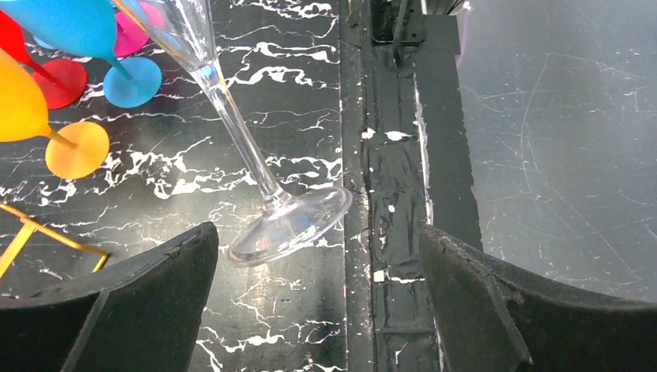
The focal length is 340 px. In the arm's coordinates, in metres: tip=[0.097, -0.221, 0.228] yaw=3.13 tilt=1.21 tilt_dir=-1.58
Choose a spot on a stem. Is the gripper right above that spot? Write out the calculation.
Stem: at (208, 77)
Going straight down, the gripper lands at: (320, 272)
Gap right in the picture ≈ -0.048 m
Gap up in the picture ≈ 0.062 m
Picture right, in the arm's axes = (cos(yaw), sin(yaw)) = (cos(3.13), sin(3.13)) = (-1.000, 0.012)
Picture up, in the arm's axes = (-sin(yaw), cos(yaw)) = (-0.012, -1.000)
Move = gap right * picture right + gap up * picture up = -0.048 * (-1.000, 0.012) + 0.062 * (-0.012, -1.000) = (0.047, -0.063) m
New position = tip + move = (0.097, -0.221) + (0.047, -0.063) = (0.144, -0.284) m
Distance to move = sqrt(0.047^2 + (-0.063)^2) = 0.079 m
Lined up (within 0.02 m)? 0.079 >= 0.02, so no
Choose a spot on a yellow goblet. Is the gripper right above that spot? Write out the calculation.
Yellow goblet: at (78, 145)
Going straight down, the gripper lands at: (320, 272)
Gap right in the picture ≈ -0.290 m
Gap up in the picture ≈ 0.146 m
Picture right, in the arm's axes = (cos(yaw), sin(yaw)) = (cos(3.13), sin(3.13)) = (-1.000, 0.012)
Picture up, in the arm's axes = (-sin(yaw), cos(yaw)) = (-0.012, -1.000)
Move = gap right * picture right + gap up * picture up = -0.290 * (-1.000, 0.012) + 0.146 * (-0.012, -1.000) = (0.288, -0.149) m
New position = tip + move = (0.097, -0.221) + (0.288, -0.149) = (0.385, -0.370) m
Distance to move = sqrt(0.288^2 + (-0.149)^2) = 0.324 m
Lined up (within 0.02 m)? 0.324 >= 0.02, so no
